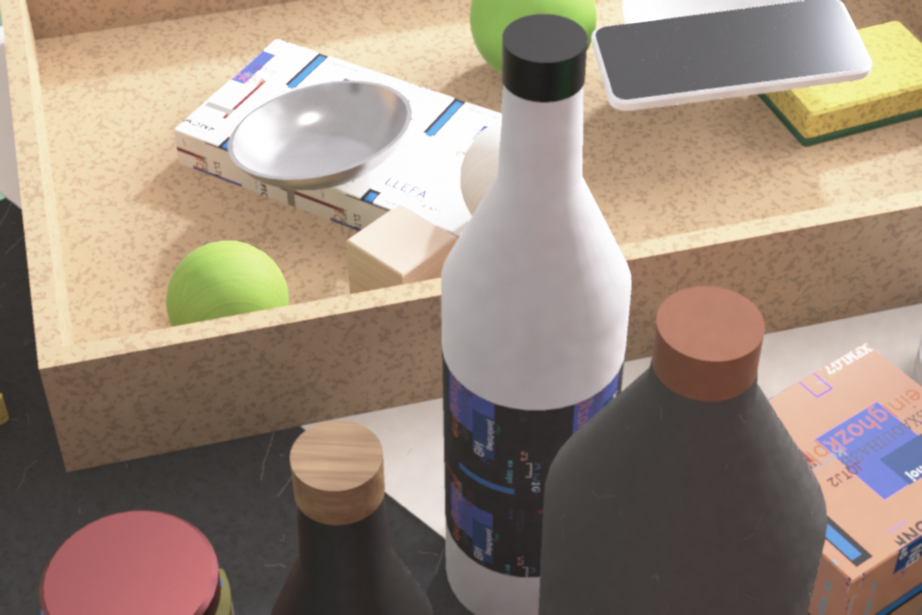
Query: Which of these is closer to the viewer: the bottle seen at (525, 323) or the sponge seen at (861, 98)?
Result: That's the bottle.
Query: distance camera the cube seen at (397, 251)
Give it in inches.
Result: The camera is 34.1 inches from the cube seen at (397, 251).
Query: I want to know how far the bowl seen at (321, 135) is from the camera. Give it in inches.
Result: Maybe 37.7 inches.
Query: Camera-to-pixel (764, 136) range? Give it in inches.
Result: That's 39.6 inches.
